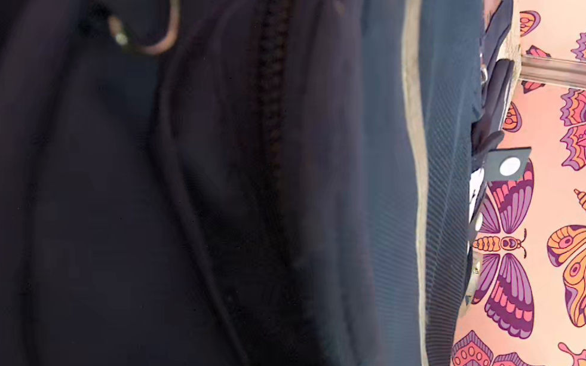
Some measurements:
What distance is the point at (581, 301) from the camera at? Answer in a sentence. As far as I can tell, the point at (581, 301) is 61.7cm from the camera.
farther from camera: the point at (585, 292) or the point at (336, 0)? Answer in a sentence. Of the point at (585, 292) and the point at (336, 0), the one with the larger depth is the point at (585, 292).
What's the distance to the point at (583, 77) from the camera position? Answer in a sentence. The depth of the point at (583, 77) is 70.1cm.
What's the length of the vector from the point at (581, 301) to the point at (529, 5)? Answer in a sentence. The distance from the point at (581, 301) to the point at (529, 5) is 49.2cm.
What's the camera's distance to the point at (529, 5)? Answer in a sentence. The camera depth at the point at (529, 5) is 63.8cm.
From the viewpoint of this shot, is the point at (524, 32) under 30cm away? no
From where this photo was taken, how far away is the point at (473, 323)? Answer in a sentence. Seen from the camera, the point at (473, 323) lies at a depth of 70.7cm.
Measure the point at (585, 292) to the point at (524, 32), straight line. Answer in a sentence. The distance separating the point at (585, 292) and the point at (524, 32) is roughly 46.1cm.
